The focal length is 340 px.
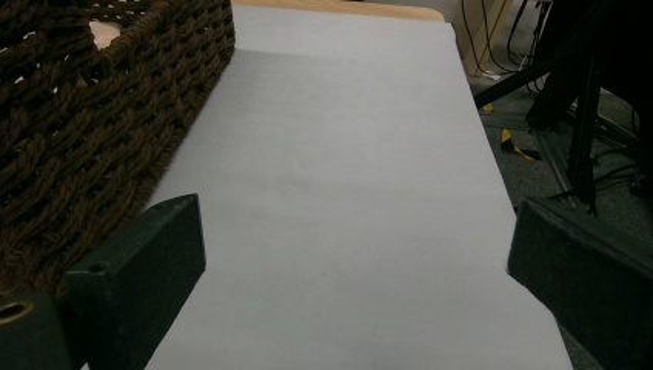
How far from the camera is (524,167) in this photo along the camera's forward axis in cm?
113.4

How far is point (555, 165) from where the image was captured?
1.123 meters

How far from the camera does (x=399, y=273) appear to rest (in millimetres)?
161

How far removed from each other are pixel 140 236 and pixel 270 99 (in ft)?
0.665

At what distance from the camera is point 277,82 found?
0.271 m

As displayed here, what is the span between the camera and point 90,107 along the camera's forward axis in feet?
0.456

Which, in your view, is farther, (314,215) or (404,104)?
(404,104)

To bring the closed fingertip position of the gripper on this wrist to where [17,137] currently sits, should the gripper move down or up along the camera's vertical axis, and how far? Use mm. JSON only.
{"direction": "up", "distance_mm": 22}

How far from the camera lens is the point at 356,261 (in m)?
0.164

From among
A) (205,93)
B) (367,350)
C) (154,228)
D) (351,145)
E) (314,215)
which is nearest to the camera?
(154,228)

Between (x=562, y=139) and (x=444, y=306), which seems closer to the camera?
(x=444, y=306)

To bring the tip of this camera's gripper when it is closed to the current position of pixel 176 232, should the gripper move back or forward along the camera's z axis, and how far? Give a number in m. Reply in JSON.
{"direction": "back", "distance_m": 0.038}

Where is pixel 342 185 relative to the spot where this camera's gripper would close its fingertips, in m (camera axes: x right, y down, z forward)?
(0.001, -0.006, 0.085)

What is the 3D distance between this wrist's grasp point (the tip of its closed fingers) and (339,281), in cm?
5.9

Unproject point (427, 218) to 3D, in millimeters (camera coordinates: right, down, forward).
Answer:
(56, 18, 184)

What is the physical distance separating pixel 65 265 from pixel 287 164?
0.119 metres

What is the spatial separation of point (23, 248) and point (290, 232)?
4.11 inches

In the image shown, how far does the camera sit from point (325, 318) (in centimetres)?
14.4

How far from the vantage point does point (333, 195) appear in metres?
0.193

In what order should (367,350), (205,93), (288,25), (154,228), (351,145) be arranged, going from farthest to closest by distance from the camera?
1. (288,25)
2. (205,93)
3. (351,145)
4. (367,350)
5. (154,228)

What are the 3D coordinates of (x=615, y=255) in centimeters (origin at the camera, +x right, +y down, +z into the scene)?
(5.4, 1.3, 6.2)

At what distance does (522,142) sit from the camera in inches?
48.02

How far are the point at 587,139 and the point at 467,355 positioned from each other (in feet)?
3.760

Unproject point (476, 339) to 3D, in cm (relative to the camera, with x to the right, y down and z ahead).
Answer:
(6.4, 6.6, 14.1)

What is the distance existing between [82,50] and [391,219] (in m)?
0.159

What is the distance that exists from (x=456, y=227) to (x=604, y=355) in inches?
4.60

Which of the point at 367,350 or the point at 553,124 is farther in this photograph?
the point at 553,124
